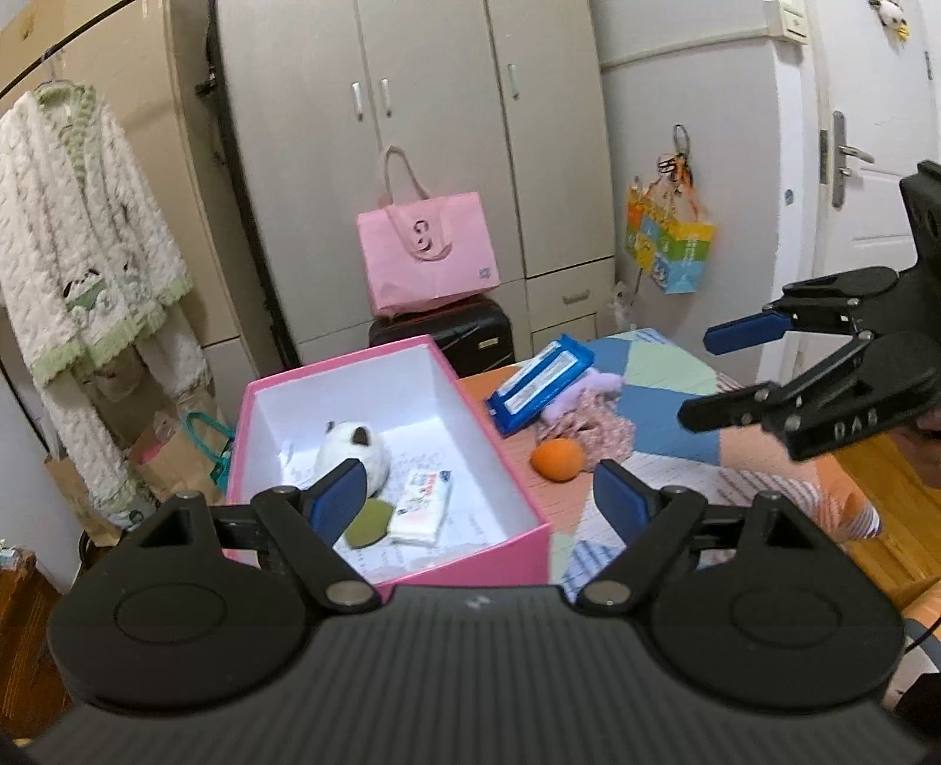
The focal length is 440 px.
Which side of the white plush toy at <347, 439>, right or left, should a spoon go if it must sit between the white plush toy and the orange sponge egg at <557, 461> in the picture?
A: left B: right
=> B
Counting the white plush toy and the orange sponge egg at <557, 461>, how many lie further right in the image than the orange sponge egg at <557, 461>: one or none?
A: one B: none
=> B
